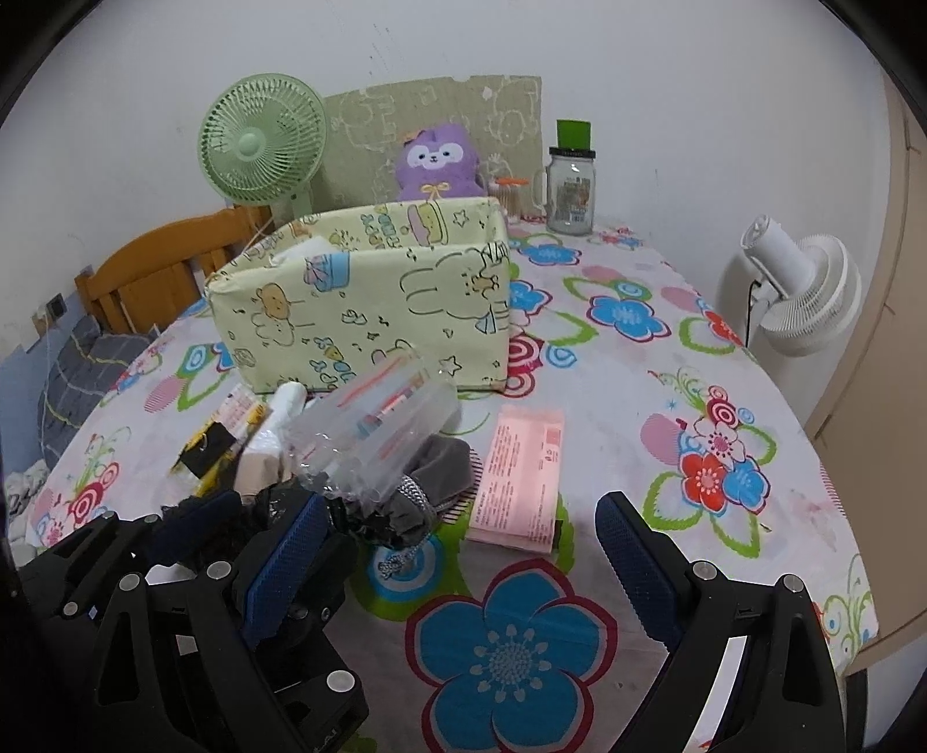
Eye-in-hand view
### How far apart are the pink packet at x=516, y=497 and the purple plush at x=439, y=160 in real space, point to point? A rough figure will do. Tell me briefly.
Just about 52 cm.

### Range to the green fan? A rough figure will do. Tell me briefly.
That's 33 cm.

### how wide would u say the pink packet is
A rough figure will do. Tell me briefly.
My estimate is 4 cm.

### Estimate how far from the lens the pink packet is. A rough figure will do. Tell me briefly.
Estimated at 16 cm.

